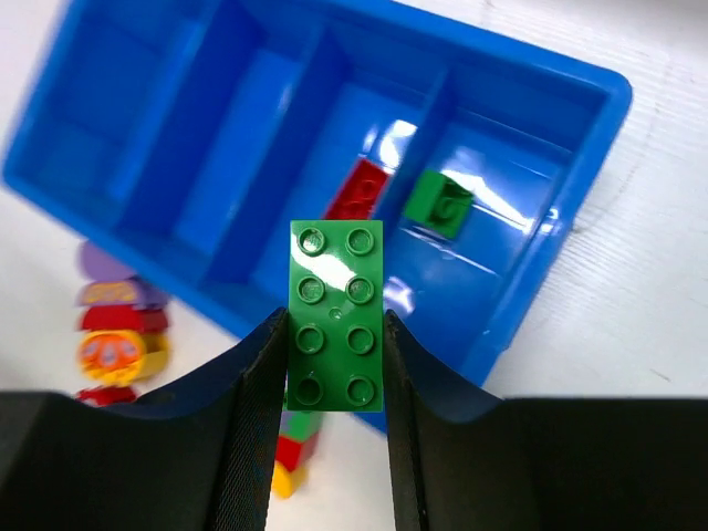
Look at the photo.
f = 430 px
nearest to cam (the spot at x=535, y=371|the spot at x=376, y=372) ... the spot at x=376, y=372
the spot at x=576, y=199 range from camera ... 19.4 centimeters
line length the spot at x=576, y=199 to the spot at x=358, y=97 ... 17.7 centimeters
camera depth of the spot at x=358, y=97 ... 31.0 centimeters
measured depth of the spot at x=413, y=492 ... 7.1 centimeters
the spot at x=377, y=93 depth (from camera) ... 30.5 centimeters
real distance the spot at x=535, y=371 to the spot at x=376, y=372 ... 17.3 centimeters
